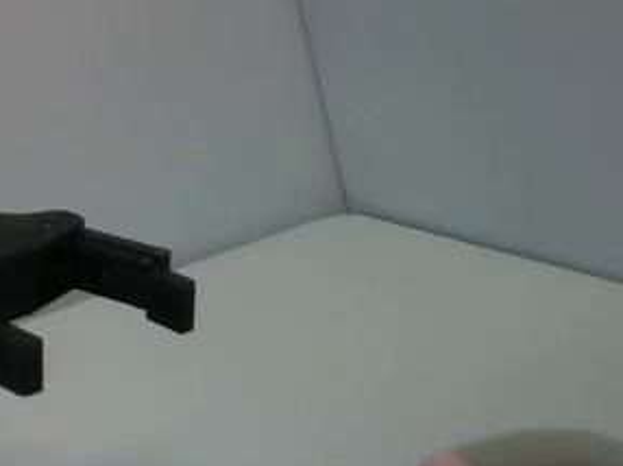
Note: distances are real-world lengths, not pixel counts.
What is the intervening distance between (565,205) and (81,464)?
32.3 cm

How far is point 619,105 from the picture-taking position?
715 millimetres

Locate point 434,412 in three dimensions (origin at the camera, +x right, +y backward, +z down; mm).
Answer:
(61, -642, 88)

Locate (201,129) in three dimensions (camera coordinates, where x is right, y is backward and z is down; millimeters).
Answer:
(-84, -1018, -79)

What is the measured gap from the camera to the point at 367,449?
2.036 ft

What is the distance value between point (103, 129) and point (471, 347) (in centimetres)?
38.8

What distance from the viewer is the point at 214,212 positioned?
3.393 feet

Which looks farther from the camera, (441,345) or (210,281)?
(210,281)

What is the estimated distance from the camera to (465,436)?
612 mm

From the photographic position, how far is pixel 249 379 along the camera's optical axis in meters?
0.739

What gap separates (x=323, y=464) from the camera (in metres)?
0.613

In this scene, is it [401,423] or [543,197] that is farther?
[543,197]

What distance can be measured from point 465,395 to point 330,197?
437 mm

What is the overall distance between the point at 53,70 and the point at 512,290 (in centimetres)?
38.2

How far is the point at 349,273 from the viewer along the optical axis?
35.12 inches

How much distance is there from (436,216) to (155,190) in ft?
0.729

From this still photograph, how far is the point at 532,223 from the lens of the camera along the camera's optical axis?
0.827 meters

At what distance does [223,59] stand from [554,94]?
32.9 cm

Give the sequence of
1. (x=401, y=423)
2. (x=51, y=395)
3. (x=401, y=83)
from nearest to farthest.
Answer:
(x=401, y=423), (x=51, y=395), (x=401, y=83)

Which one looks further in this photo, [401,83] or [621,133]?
[401,83]

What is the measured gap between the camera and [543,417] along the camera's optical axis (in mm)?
613

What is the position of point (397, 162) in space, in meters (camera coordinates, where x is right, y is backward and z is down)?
(0.063, -0.962, -0.052)

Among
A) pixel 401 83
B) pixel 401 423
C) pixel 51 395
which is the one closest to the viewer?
pixel 401 423
